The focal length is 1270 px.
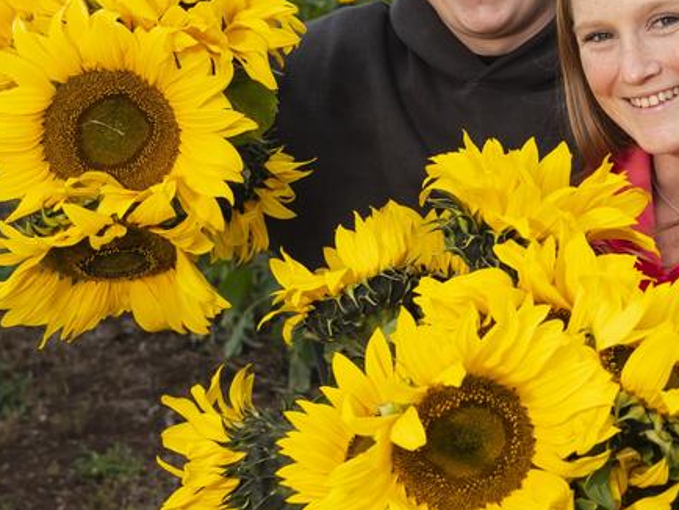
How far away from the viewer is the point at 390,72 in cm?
247

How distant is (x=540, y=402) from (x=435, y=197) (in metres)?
0.39

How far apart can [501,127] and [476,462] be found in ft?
4.02

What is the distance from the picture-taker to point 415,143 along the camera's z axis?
2.38 meters

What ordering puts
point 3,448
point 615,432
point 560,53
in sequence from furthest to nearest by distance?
point 3,448, point 560,53, point 615,432

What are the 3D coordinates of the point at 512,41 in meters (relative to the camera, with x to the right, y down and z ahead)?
(0.31, -0.39, 2.28)

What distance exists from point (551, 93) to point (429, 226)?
88 cm

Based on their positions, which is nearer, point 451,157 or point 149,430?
point 451,157

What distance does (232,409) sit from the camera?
1535 millimetres

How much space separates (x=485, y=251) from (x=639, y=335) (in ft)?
0.81

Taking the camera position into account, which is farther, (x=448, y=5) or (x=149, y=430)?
(x=149, y=430)

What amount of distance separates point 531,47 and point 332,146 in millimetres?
433

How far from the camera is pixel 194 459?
146 centimetres

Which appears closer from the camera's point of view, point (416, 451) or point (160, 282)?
point (416, 451)

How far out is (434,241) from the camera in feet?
4.65

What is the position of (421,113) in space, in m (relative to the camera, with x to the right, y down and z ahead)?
(0.16, -0.27, 2.40)

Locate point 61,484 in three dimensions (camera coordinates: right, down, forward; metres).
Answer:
(-0.96, 0.79, 4.49)

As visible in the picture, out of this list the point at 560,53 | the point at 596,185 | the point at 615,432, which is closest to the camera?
the point at 615,432

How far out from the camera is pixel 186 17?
1472 millimetres

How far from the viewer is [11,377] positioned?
5268mm

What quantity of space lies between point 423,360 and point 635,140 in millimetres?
856

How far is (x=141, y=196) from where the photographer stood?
1.47 metres

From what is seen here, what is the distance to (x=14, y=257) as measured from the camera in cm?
150
